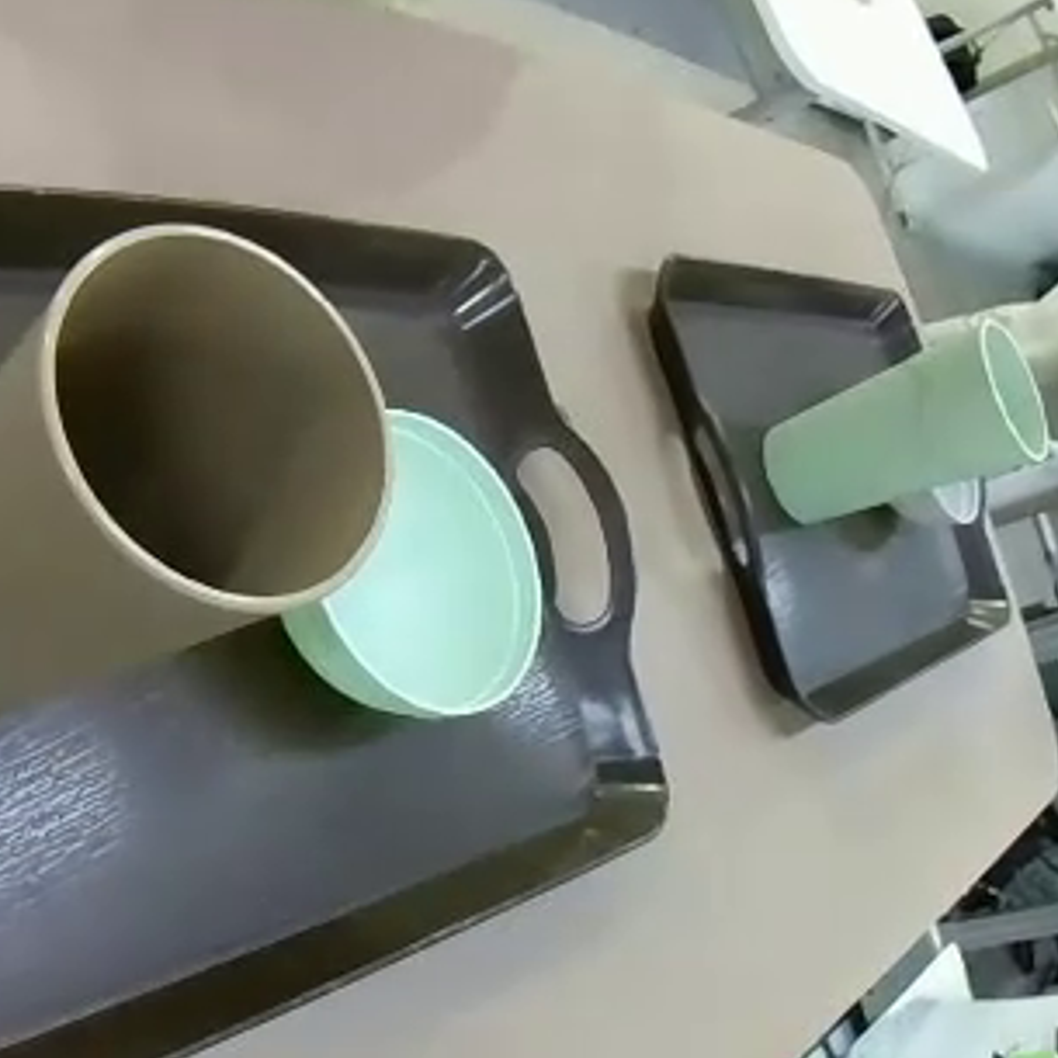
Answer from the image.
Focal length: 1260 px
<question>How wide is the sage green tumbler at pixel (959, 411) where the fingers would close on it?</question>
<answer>73 mm</answer>
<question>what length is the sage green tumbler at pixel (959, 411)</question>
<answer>178 mm</answer>
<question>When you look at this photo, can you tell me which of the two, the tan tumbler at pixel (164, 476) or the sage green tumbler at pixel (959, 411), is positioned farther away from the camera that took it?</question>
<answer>the sage green tumbler</answer>
